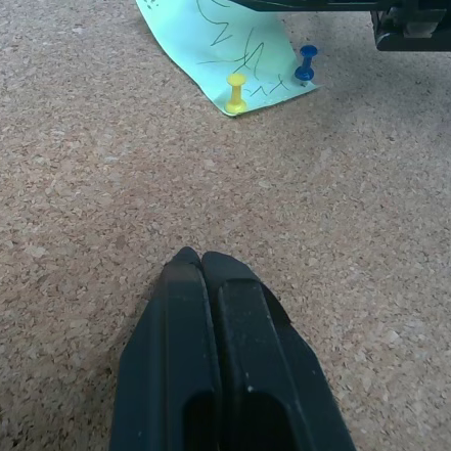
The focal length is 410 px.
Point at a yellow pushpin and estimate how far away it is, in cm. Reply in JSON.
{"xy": [235, 106], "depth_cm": 14.8}
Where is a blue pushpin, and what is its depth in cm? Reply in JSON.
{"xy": [304, 73], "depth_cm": 16.2}
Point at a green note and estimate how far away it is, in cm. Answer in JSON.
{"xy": [217, 39], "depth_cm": 17.1}
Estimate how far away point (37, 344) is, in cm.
9.0
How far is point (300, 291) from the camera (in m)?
0.110
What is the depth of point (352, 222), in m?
0.128
